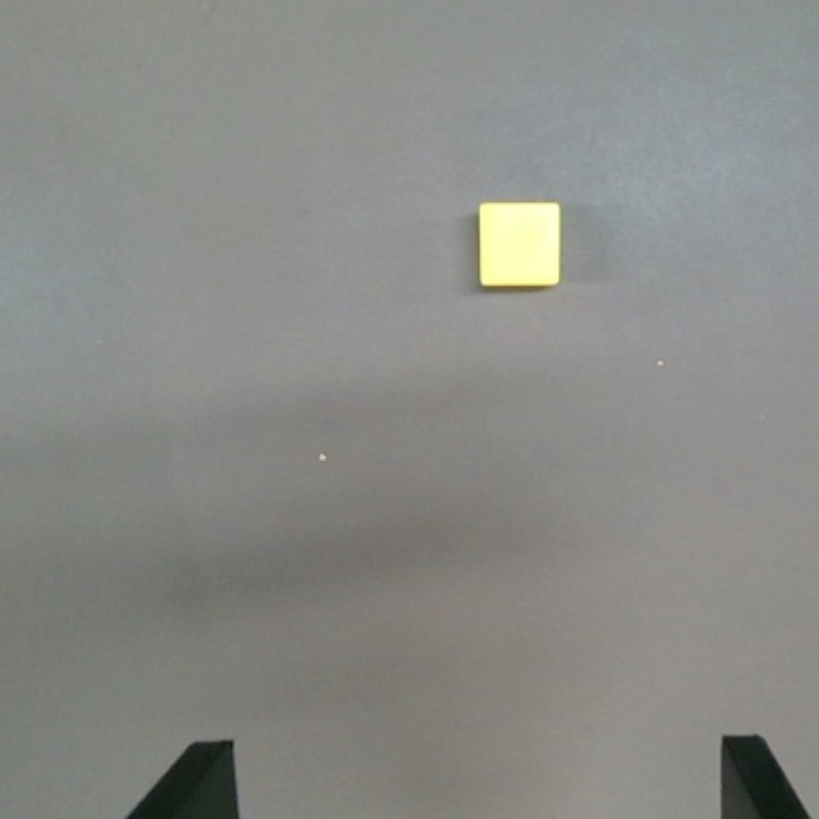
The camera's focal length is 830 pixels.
<question>How far forward of the tool tip is the small bright yellow cube, along the tool axis (cm)? No need to be exact.</question>
<answer>around 37 cm</answer>
<question>What is the up/down distance the TCP must travel in the tool frame to align with the small bright yellow cube (cm)? No need to be exact.</question>
<answer>16 cm up</answer>
